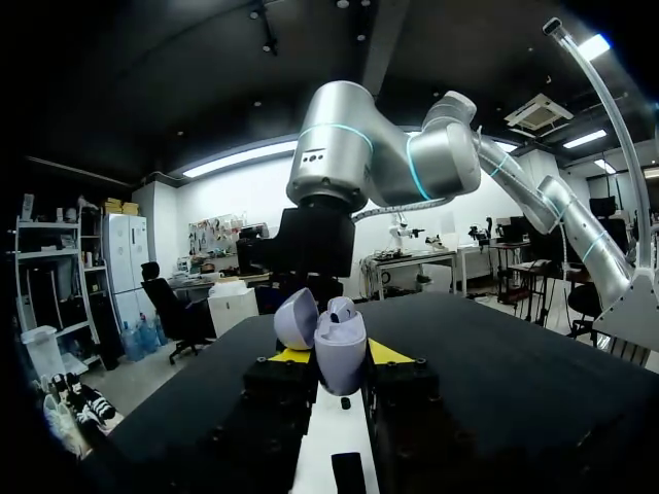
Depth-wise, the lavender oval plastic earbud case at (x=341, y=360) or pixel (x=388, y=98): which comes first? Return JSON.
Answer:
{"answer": "lavender oval plastic earbud case at (x=341, y=360)"}
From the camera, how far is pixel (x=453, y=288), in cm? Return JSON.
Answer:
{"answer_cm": 242.4}
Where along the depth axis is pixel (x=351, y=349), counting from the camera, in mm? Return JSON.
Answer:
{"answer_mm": 86}
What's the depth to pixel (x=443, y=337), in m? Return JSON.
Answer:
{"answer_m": 0.365}
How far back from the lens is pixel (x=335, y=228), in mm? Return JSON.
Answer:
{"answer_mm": 211}
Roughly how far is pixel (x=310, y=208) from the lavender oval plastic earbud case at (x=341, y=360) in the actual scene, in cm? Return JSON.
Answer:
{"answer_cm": 16.3}
